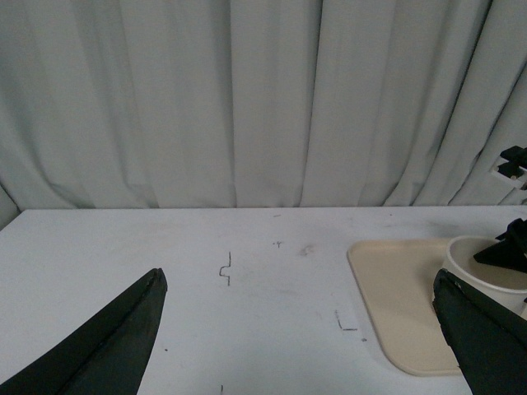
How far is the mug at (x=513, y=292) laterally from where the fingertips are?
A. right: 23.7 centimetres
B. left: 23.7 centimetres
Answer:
A.
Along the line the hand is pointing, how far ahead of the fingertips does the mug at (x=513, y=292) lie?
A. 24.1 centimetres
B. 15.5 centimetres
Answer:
B.
